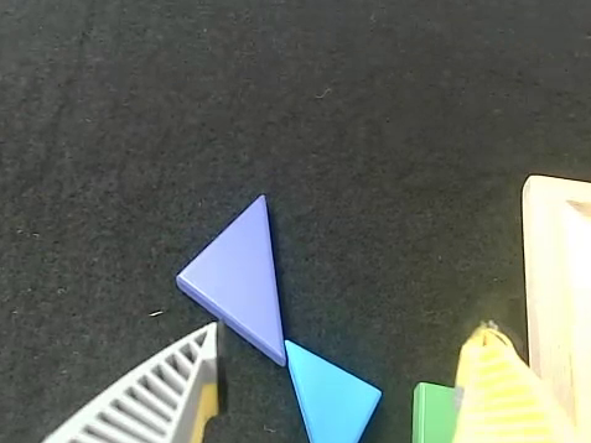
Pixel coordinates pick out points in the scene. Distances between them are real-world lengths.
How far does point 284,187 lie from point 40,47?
0.140m

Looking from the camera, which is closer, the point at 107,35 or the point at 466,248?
the point at 466,248

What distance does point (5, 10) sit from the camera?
27.7 cm

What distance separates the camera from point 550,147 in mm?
237

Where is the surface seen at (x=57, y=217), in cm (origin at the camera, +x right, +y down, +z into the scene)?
(-9.1, -0.2, 21.1)

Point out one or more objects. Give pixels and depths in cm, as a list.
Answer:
- blue triangle (331, 413): 17.1 cm

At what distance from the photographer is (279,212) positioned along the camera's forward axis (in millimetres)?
217

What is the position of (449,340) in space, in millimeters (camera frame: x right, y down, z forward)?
(51, 40, 193)

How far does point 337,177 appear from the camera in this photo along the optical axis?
22.8 cm

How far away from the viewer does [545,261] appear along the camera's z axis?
0.663 ft

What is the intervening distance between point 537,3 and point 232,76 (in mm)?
153

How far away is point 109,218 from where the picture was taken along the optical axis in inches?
8.34

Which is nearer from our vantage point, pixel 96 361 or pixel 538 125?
pixel 96 361

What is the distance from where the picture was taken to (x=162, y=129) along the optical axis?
0.237 m

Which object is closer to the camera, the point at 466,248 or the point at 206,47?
the point at 466,248

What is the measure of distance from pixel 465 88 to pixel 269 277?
128 millimetres

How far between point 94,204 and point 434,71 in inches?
6.25

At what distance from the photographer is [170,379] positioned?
10.8cm
